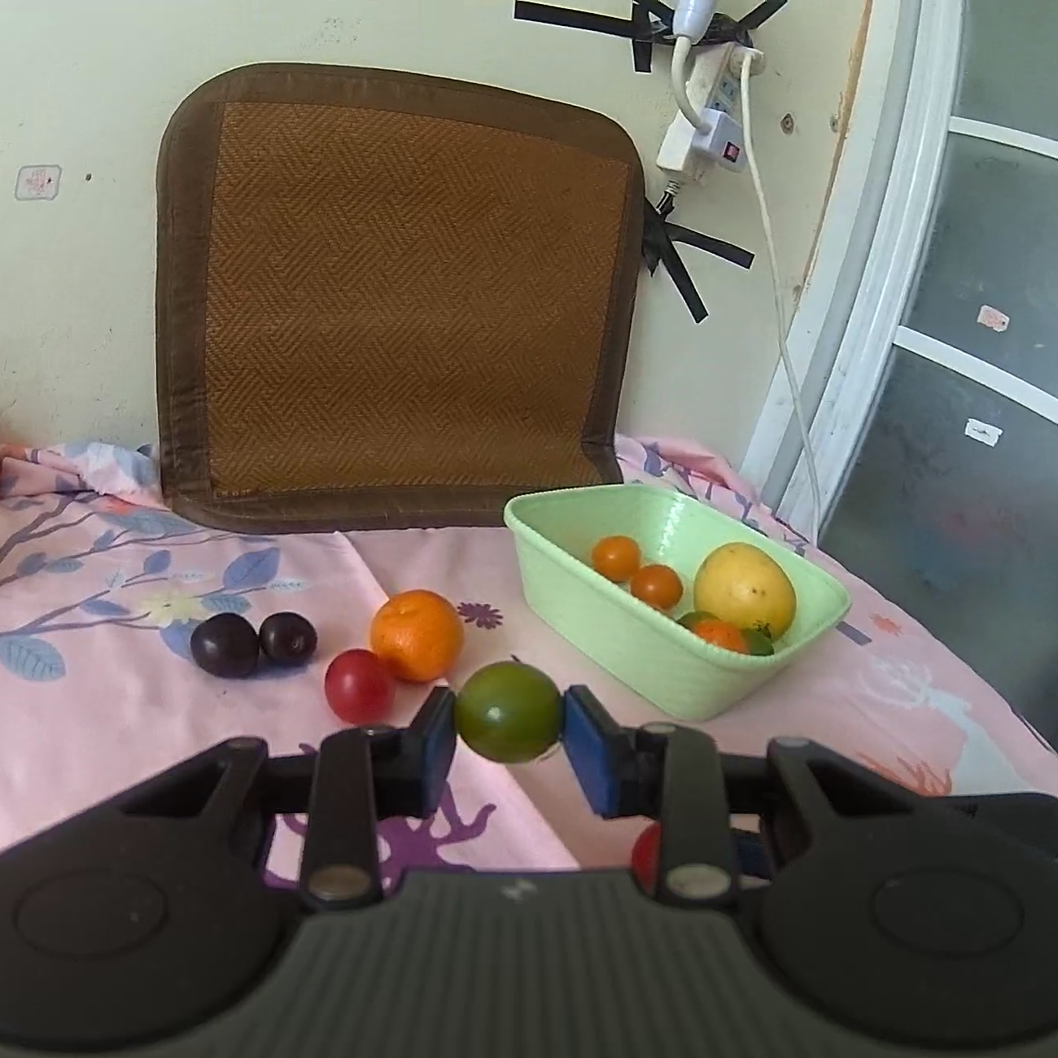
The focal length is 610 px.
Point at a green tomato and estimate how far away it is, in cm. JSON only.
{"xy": [509, 706], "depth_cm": 14.5}
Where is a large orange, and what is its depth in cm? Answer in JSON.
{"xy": [419, 626], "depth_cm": 25.0}
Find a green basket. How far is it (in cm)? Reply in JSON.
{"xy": [676, 670], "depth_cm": 26.2}
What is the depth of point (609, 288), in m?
0.477
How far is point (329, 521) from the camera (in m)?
0.381
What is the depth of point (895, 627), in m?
0.440
